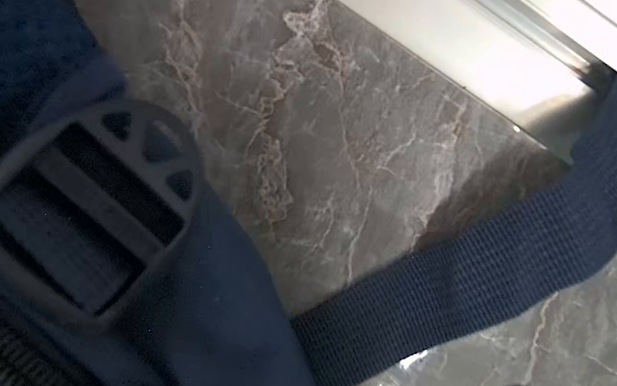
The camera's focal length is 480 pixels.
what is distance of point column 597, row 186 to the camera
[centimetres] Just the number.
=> 12.4
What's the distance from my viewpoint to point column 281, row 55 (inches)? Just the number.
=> 5.0
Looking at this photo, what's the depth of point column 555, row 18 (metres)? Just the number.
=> 0.125
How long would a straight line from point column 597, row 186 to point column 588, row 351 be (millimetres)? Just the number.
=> 49
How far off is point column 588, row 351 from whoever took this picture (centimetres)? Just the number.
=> 14.3
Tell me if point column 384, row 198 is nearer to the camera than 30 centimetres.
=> yes
